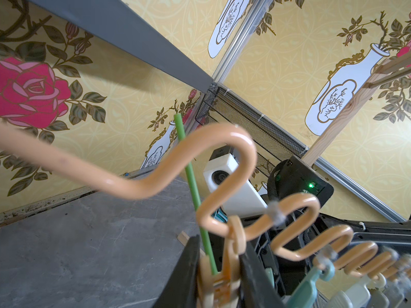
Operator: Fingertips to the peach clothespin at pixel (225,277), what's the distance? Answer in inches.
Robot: 0.7 in
